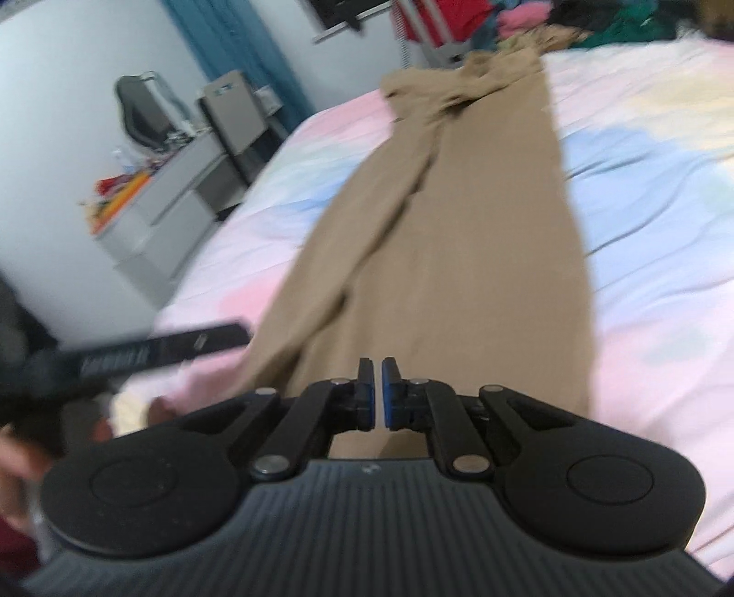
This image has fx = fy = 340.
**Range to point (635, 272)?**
18.1 cm

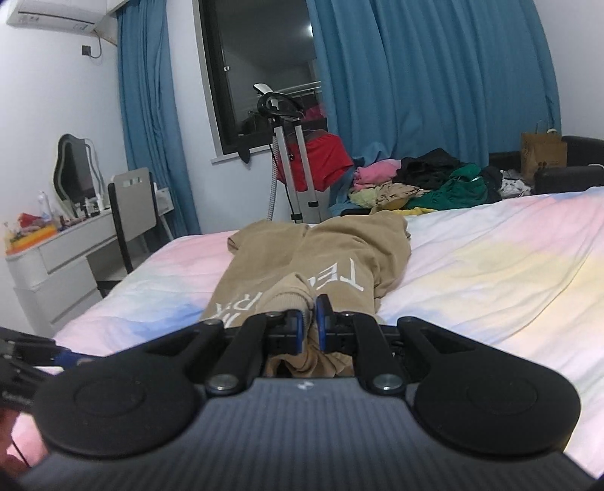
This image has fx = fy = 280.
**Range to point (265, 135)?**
176.5 cm

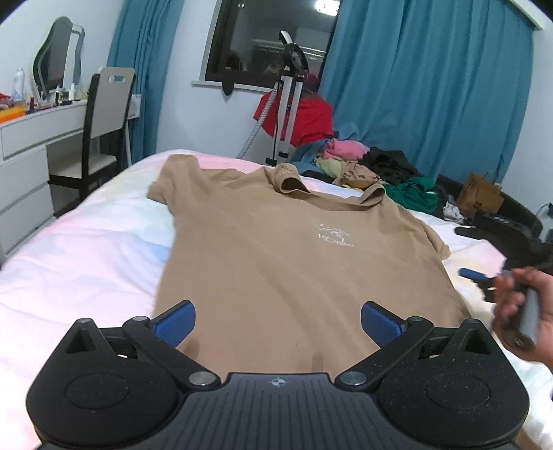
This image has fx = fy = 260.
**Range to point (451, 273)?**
42.9 cm

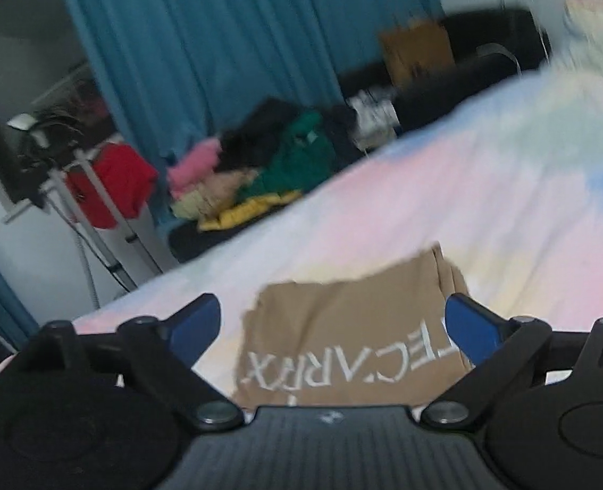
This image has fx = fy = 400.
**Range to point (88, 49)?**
131.3 cm

